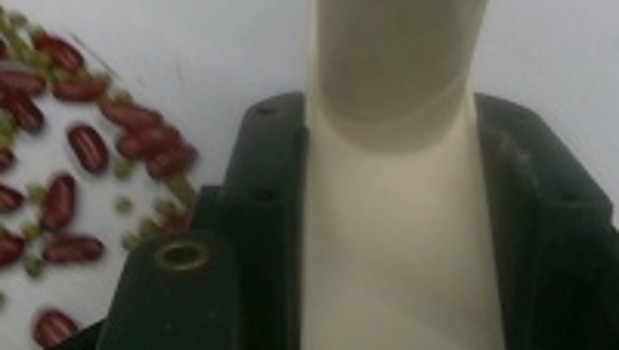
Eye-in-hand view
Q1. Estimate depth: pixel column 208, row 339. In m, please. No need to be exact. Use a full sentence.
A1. Pixel column 208, row 339 sits 0.06 meters from the camera.

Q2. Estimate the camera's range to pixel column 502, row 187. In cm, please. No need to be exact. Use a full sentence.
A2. The range from the camera to pixel column 502, row 187 is 9 centimeters.

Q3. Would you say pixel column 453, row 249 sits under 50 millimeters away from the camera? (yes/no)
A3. no

